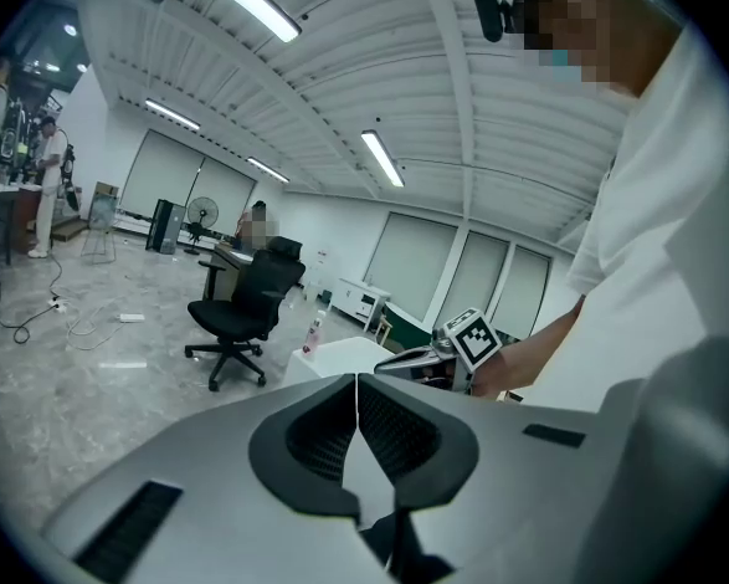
Report the depth value at the spot at pixel 364,339. ~1.46 m.
Is distance camera to the spot at pixel 471,372 smaller than 0.1 m? Answer yes or no. No.
So how far away from us is the spot at pixel 203,338 in this picture? ~1.33 m.
